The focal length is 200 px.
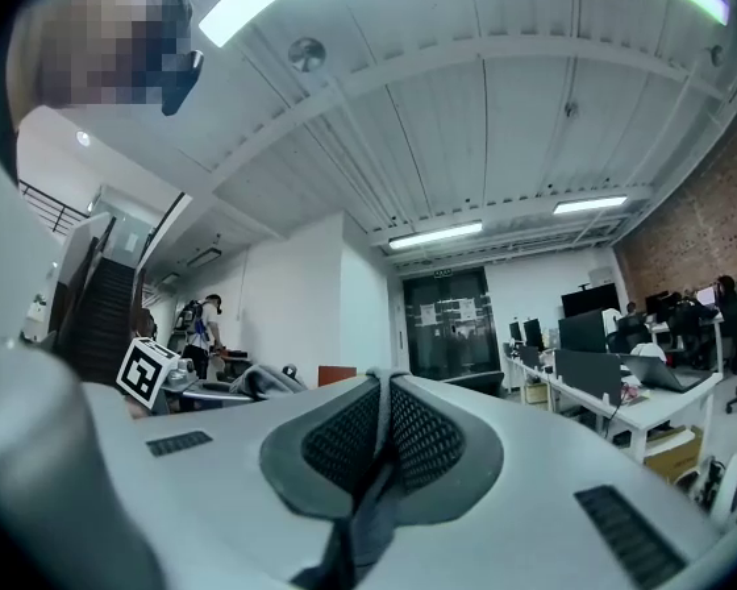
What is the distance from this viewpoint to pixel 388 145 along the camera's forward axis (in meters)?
1.53

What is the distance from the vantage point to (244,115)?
3.674ft

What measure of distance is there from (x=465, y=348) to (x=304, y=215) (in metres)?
3.89

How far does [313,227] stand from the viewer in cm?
257.7

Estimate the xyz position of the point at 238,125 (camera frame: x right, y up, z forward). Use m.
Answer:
(-1.156, 1.406, 1.202)

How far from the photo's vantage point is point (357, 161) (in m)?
1.72

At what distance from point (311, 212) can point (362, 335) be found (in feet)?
5.75

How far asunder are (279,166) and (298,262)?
1.21 m

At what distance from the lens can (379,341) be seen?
2929 mm

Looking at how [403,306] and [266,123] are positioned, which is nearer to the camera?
[266,123]

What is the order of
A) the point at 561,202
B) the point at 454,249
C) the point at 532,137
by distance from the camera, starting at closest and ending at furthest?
the point at 532,137 → the point at 561,202 → the point at 454,249

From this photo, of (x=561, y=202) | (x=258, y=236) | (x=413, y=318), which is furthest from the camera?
(x=413, y=318)

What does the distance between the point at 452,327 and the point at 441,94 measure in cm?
400.3

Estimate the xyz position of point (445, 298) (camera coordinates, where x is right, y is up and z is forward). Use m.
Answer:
(1.723, -0.092, 4.257)

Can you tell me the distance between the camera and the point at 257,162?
163.2cm

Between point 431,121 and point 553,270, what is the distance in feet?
12.95

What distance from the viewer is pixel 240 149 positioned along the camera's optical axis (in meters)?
1.39

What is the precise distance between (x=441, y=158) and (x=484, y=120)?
1.848ft

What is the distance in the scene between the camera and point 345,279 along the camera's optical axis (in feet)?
7.54

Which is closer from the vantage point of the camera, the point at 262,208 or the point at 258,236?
the point at 262,208

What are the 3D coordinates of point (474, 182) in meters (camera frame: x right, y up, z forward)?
(1.238, 1.318, 1.921)

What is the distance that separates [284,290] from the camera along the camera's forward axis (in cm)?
255.8

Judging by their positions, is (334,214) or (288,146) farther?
(334,214)
